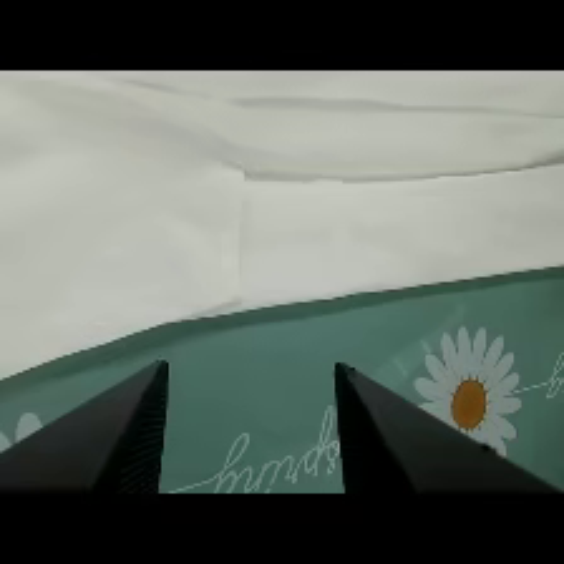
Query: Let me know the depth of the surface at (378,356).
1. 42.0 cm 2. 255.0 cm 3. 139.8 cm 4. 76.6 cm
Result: 1. 42.0 cm
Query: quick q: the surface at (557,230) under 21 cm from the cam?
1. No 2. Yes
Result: 1. No
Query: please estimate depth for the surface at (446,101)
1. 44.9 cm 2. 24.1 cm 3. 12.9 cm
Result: 1. 44.9 cm
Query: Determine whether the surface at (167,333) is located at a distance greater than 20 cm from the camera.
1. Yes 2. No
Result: 1. Yes
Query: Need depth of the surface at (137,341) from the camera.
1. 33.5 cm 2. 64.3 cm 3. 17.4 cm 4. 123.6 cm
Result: 1. 33.5 cm
